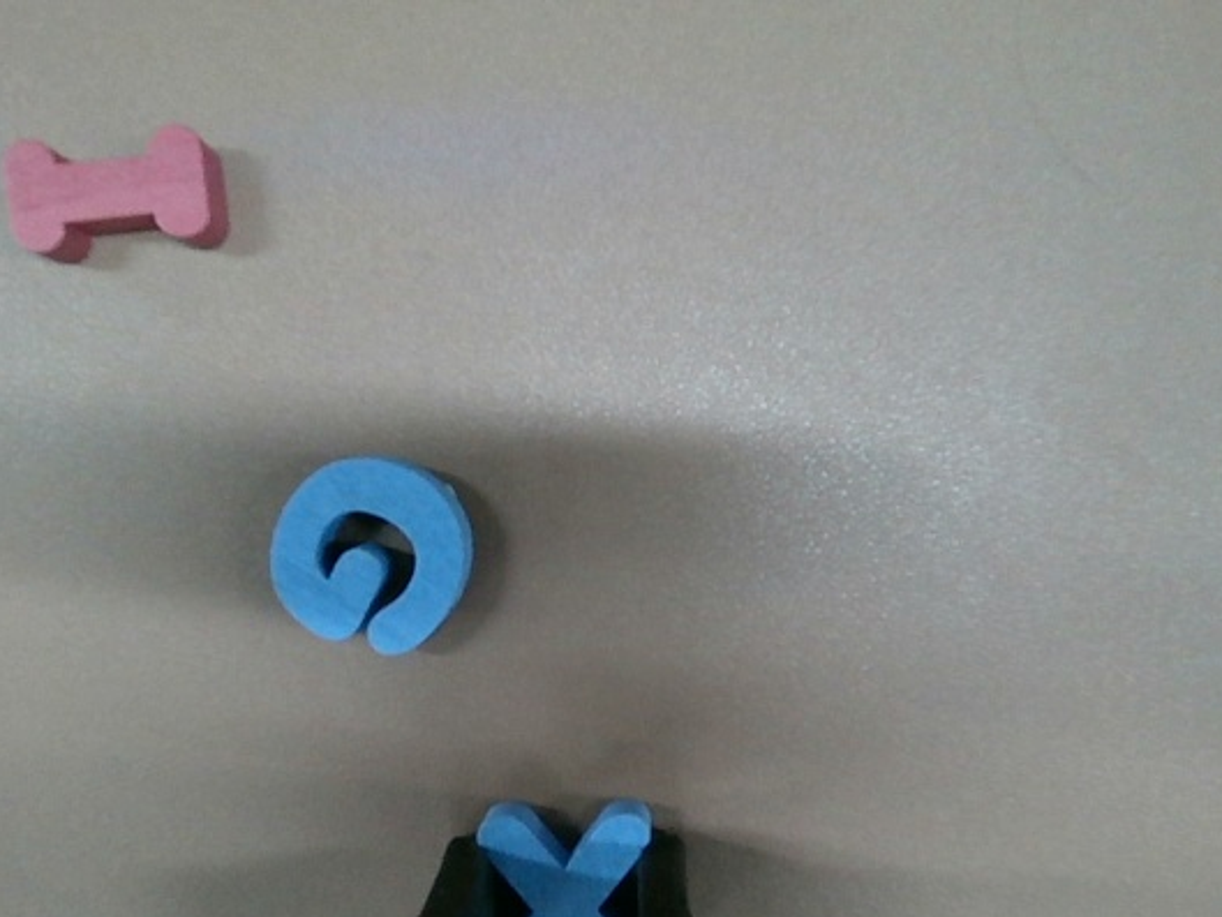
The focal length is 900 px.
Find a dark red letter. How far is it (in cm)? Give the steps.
Pixel: (114, 190)
Endpoints: (7, 206), (225, 183)
Span in pixels = √((225 - 7)² + (206 - 183)²) = 219 px
Real span ≈ 3.4 cm
Distance from the camera = focal length · real span / span in pixels = 900 · 3.4 / 219 = 14.0 cm
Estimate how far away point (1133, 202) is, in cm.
14.3
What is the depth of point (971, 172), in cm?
14.3
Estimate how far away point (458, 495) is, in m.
0.149
